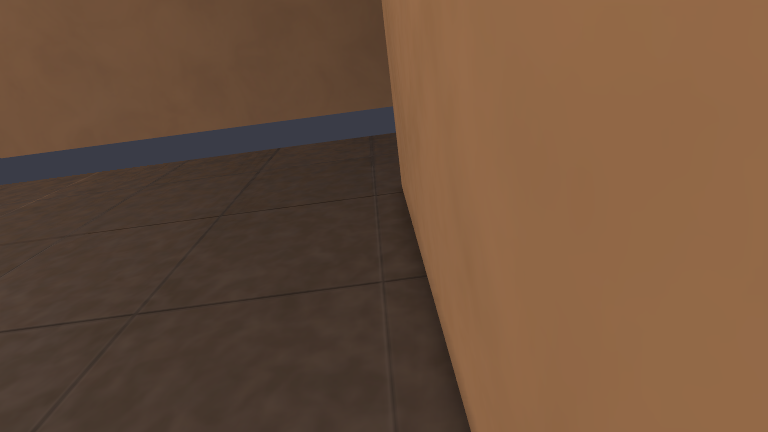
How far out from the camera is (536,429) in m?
0.190

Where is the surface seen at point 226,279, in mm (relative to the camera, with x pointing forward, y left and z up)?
(770, 314, -127)

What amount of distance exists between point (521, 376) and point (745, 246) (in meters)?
0.160

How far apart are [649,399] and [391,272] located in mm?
626

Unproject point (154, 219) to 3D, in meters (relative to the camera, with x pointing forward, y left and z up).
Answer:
(1.151, 0.685, -0.010)

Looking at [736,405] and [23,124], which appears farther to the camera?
[23,124]

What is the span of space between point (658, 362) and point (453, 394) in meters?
0.403

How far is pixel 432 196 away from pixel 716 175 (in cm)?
40.3

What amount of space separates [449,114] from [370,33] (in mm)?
2519

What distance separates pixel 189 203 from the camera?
1253 mm

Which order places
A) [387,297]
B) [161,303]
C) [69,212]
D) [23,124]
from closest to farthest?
[387,297] < [161,303] < [69,212] < [23,124]

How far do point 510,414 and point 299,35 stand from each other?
8.922 ft

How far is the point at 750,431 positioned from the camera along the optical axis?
6.9cm

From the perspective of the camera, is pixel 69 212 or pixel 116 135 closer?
pixel 69 212

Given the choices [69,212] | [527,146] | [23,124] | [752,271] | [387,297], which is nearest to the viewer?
[752,271]

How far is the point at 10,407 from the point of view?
52.3 cm

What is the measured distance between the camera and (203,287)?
752 millimetres

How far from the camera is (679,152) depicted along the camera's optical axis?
0.077 meters

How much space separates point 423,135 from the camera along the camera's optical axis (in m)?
0.482

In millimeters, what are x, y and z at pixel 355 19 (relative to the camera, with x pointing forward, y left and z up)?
(2515, 186, 1280)

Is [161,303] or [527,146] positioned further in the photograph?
[161,303]

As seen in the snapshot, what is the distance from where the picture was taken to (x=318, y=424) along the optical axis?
440 millimetres

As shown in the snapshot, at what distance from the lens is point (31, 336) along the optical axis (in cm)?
67.1
